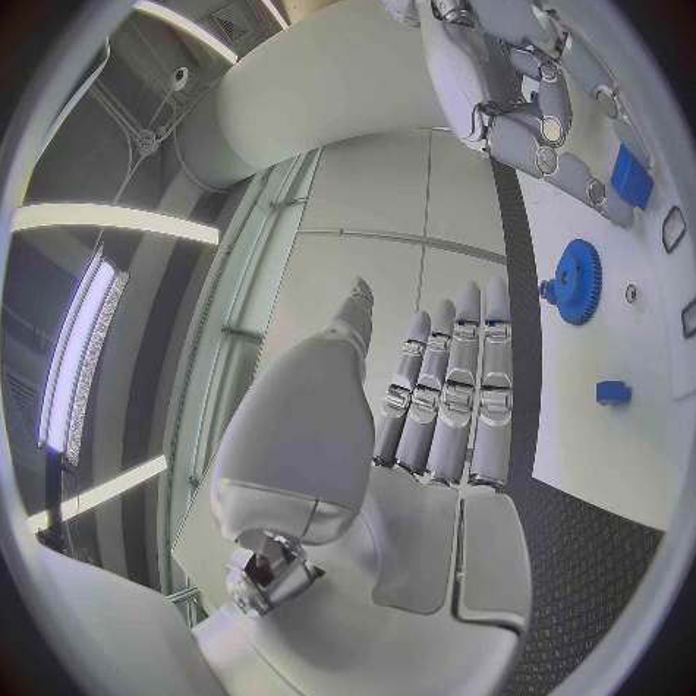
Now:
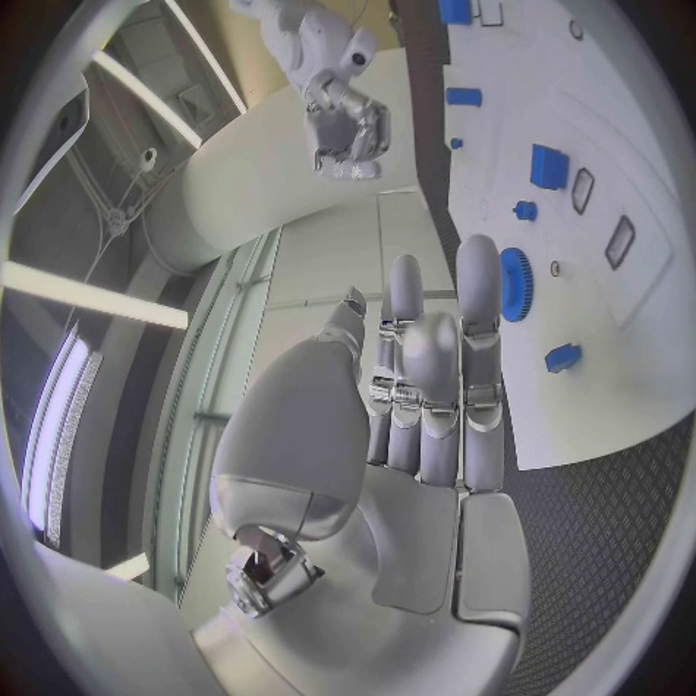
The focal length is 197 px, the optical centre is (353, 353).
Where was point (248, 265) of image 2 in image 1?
[283, 185]
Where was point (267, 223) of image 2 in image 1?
[306, 143]
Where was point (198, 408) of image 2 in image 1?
[226, 323]
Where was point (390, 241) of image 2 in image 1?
[439, 182]
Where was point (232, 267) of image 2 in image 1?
[266, 185]
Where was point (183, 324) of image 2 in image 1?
[215, 240]
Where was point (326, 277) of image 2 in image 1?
[365, 207]
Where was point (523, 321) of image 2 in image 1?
[581, 329]
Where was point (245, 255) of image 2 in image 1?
[281, 174]
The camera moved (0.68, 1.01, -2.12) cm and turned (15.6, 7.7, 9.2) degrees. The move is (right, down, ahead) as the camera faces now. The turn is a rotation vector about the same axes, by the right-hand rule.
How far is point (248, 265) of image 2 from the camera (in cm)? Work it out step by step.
Same point in image 1: (283, 185)
Lens distortion: too large to triangulate
Depth by eye ~ 217.1 cm
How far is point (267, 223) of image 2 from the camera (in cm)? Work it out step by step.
Same point in image 1: (306, 143)
Lens distortion: too large to triangulate
Depth by eye ~ 143.9 cm
